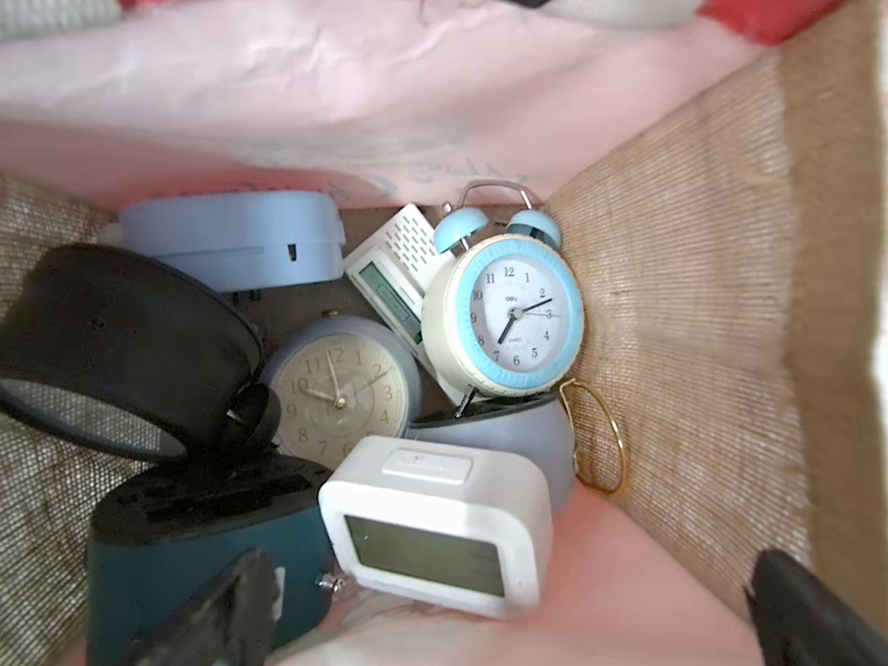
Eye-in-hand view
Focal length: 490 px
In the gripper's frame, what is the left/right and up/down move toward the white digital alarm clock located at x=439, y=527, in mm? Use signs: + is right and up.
[-25, -49]
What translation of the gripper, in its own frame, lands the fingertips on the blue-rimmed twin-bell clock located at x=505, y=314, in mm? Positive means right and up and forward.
[-6, -35, 171]
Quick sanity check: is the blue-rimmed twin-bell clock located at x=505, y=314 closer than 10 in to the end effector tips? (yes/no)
yes
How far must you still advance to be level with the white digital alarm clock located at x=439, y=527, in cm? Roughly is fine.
5
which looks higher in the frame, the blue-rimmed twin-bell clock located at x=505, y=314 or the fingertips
the blue-rimmed twin-bell clock located at x=505, y=314
